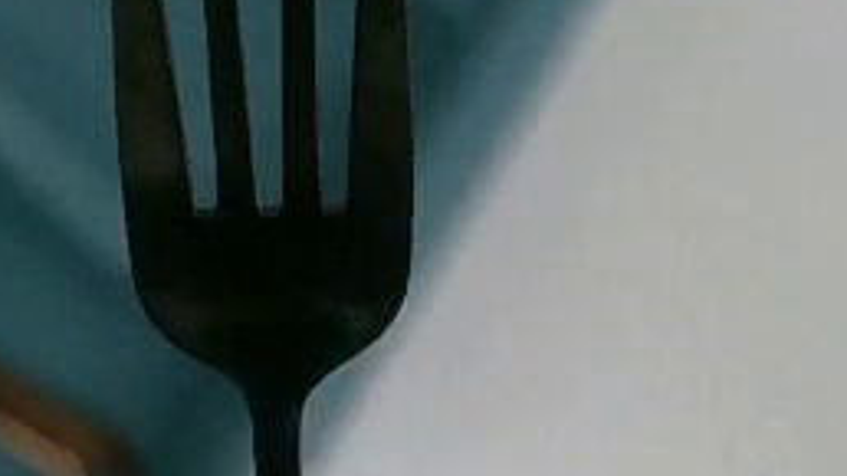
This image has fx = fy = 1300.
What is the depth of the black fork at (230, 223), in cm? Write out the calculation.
True span ≈ 2.8 cm
Opposite edges: (128, 229), (410, 215)
Span in pixels = √((410 - 128)² + (229 - 215)²) = 282 px
Depth = focal length × true span / span in pixels = 1300 × 2.8 / 282 = 12.9 cm
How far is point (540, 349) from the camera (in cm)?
42.5
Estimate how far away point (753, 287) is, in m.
0.446
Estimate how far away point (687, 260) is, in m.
0.443
